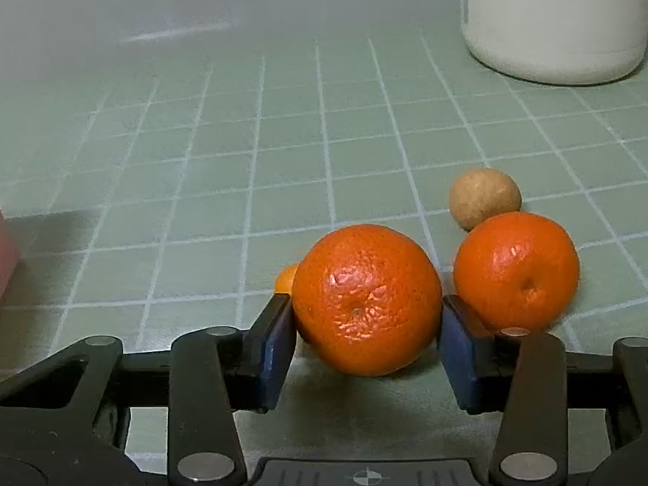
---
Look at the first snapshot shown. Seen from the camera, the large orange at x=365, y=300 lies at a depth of 14 cm.
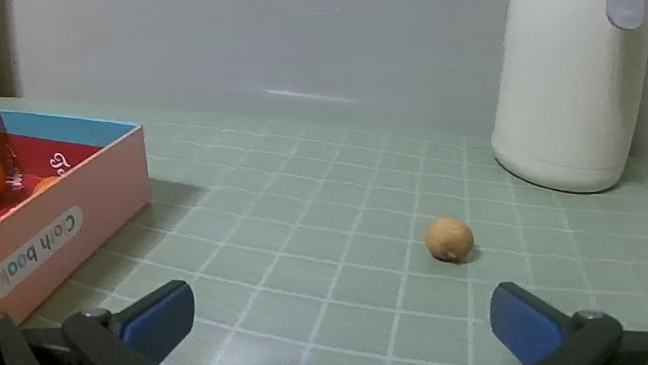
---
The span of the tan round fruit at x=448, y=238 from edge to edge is 3 cm.
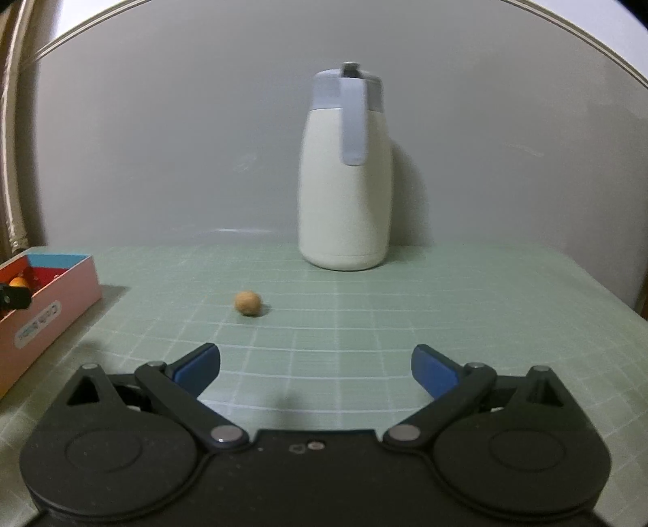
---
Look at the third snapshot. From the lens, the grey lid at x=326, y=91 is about 33 cm away.
